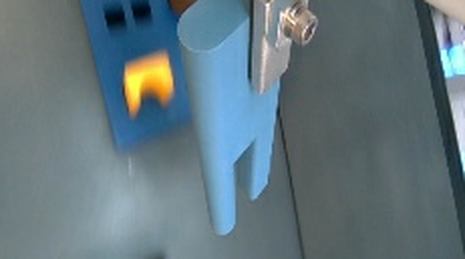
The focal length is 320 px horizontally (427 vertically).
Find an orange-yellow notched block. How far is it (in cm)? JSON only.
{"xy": [149, 75], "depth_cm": 34.0}
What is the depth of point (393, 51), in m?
0.417
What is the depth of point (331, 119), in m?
0.459
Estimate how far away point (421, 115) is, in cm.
40.5
